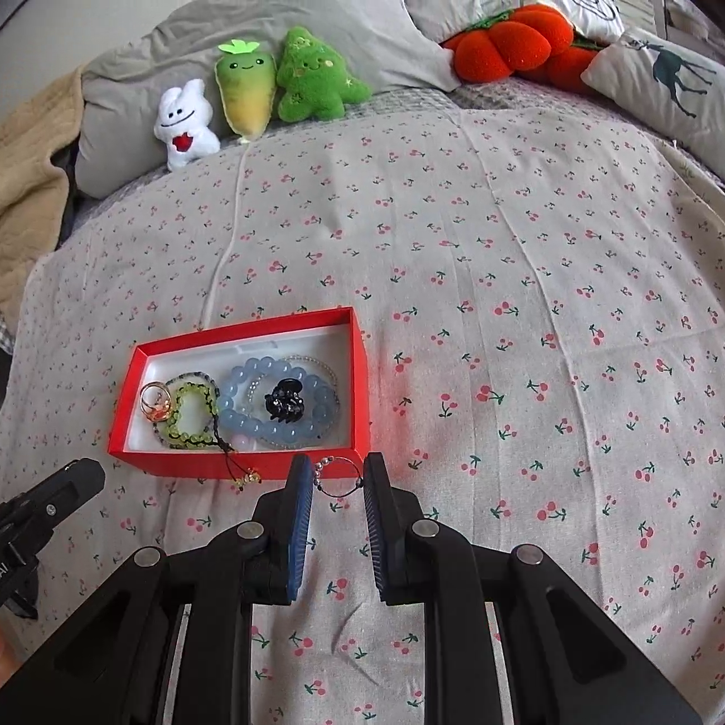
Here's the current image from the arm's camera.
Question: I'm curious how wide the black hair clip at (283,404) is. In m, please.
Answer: My estimate is 0.022 meters.

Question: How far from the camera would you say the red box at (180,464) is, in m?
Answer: 0.204 meters, roughly.

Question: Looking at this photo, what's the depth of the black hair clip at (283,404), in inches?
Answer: That's 7.7 inches.

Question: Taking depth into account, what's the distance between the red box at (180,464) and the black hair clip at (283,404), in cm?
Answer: roughly 8.4 centimeters

